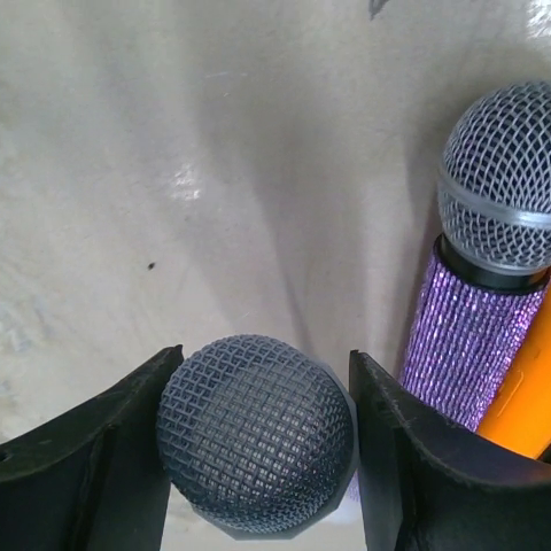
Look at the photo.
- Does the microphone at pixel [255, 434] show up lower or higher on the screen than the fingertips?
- The microphone at pixel [255, 434] is lower in the image.
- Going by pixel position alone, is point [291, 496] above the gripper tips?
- No.
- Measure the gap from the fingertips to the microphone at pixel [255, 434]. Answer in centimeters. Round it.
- Estimated at 4 cm.
